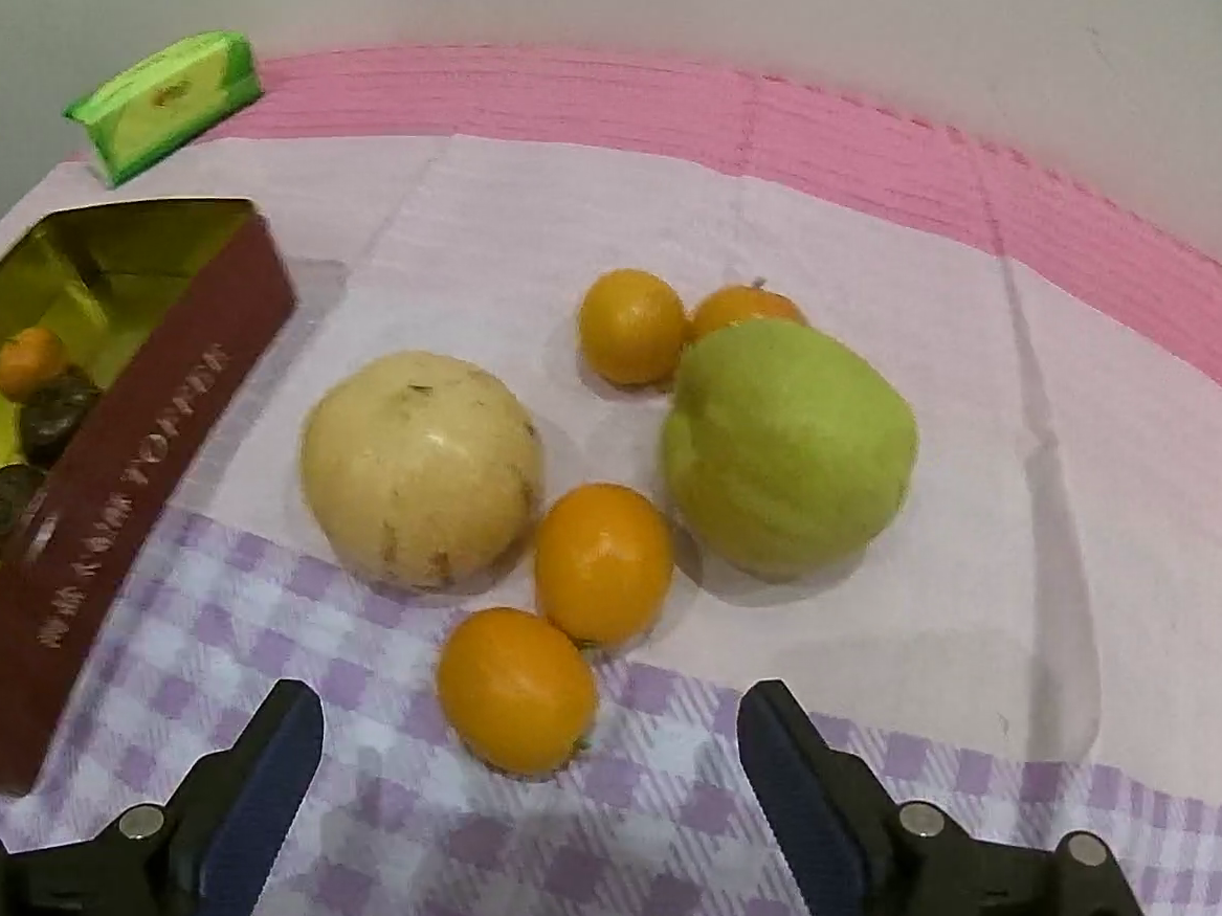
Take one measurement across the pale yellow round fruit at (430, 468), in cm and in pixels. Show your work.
True span ≈ 6.0 cm
Edge pixels: (326, 536), (524, 409)
Span in the image = √((524 − 326)² + (536 − 409)²) = 235 px
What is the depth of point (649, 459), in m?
0.20
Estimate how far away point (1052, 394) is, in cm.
19.5
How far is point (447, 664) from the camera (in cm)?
14.4
